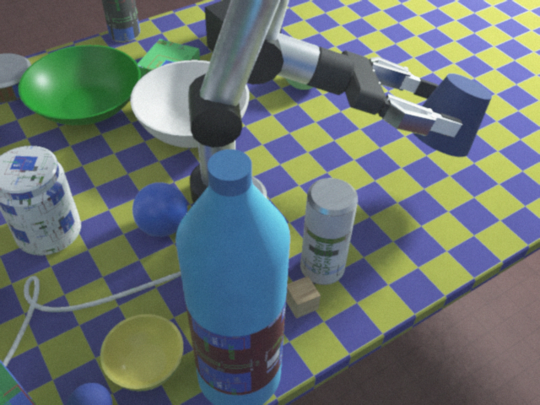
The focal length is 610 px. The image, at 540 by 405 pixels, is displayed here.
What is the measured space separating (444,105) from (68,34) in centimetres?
185.9

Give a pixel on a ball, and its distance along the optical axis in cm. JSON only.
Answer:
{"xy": [159, 209], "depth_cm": 71.6}

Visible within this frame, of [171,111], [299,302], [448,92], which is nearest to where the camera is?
[299,302]

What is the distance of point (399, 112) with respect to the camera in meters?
0.67

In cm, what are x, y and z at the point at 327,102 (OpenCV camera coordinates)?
(8.9, -15.4, 94.2)

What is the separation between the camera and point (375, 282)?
725 millimetres

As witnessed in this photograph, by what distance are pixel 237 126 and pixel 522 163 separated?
432 mm

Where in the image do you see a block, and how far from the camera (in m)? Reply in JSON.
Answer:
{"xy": [302, 297], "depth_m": 0.675}

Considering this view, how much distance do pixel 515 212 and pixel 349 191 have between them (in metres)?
0.29

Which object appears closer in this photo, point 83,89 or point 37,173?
point 37,173

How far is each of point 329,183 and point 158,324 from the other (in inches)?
9.37

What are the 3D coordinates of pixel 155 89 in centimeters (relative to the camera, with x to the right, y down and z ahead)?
(-16.8, -16.7, 89.9)

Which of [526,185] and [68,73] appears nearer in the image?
[526,185]

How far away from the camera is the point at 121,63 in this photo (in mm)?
945

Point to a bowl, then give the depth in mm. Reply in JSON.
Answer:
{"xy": [79, 84], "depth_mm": 952}

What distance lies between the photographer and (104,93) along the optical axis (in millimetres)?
941

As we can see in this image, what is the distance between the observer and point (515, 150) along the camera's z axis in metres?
0.88

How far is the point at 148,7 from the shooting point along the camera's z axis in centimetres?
237.0

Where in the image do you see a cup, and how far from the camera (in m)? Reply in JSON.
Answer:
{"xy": [458, 105], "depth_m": 0.714}

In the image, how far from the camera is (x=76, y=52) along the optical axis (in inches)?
37.38

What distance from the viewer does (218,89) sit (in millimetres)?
655
